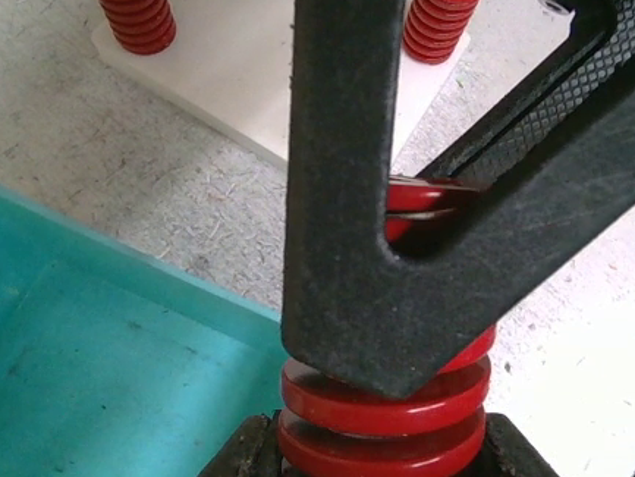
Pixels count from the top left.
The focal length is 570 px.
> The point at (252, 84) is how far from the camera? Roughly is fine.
12 inches.
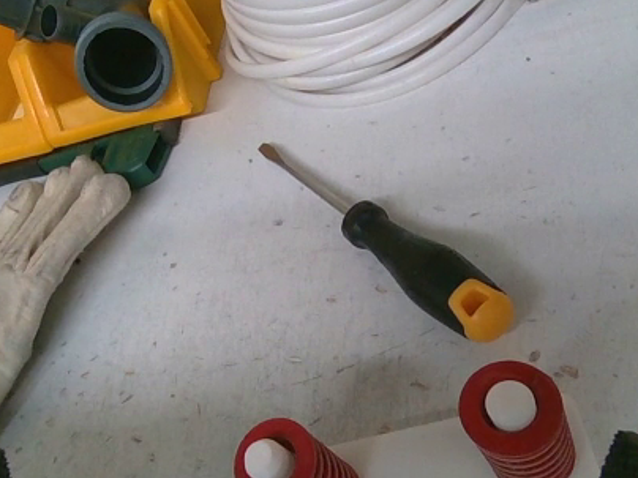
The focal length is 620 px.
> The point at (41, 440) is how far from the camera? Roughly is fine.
13 inches.
